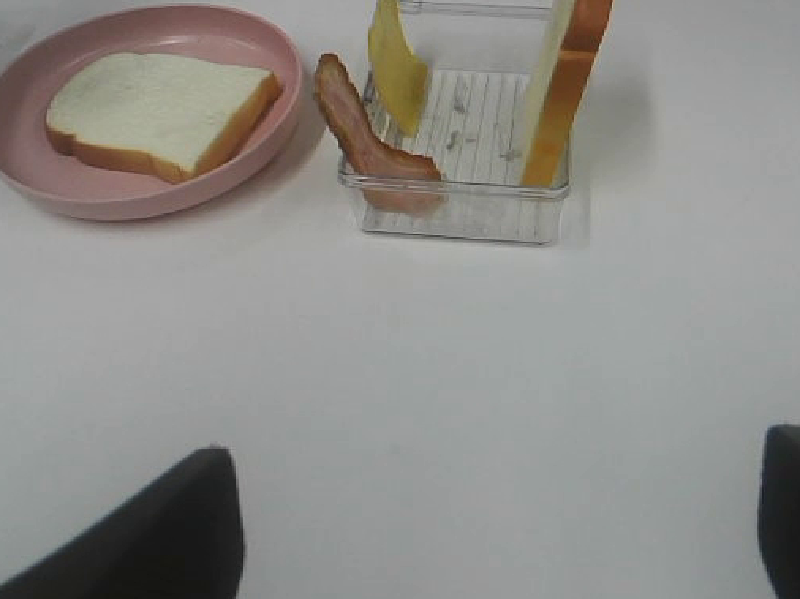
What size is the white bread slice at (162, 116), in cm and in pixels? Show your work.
True size ≈ 13.7 cm
Edges: (52, 99), (250, 131)
Size in pixels = √((250 − 52)² + (131 − 99)²) = 201 px
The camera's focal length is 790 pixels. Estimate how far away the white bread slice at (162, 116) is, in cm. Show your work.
Depth = focal length × true size / size in pixels = 790 × 13.7 / 201 = 53.8 cm
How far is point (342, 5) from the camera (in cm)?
64.6
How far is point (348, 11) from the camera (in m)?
0.640
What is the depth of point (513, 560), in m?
0.357
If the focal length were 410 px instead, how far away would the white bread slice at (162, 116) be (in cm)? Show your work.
Depth = focal length × true size / size in pixels = 410 × 13.7 / 201 = 27.9 cm
